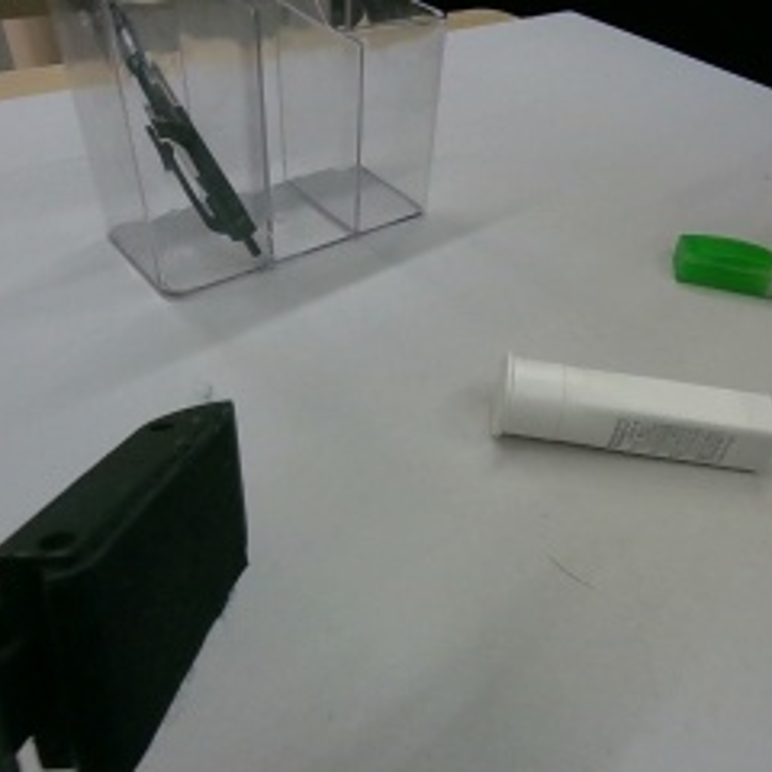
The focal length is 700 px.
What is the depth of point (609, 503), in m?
0.213
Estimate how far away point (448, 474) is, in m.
0.214
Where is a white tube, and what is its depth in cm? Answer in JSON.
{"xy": [632, 416], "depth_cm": 21.3}
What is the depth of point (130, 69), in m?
0.204
